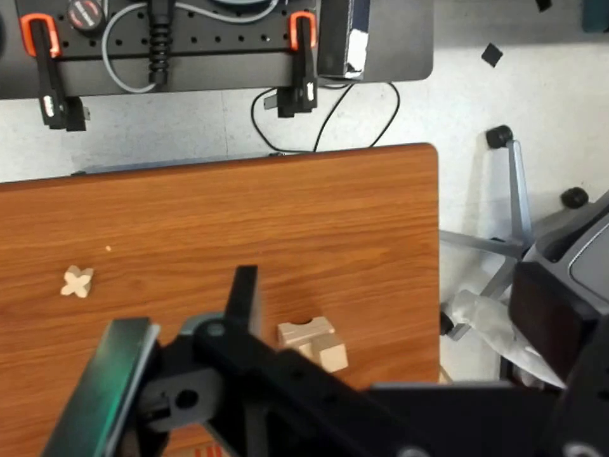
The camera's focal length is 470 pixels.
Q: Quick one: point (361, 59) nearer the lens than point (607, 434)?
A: no
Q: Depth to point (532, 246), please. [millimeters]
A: 1264 millimetres
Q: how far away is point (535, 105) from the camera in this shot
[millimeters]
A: 1487 millimetres
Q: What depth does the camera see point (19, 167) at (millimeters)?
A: 1136 millimetres
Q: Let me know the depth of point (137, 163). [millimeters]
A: 1195 millimetres
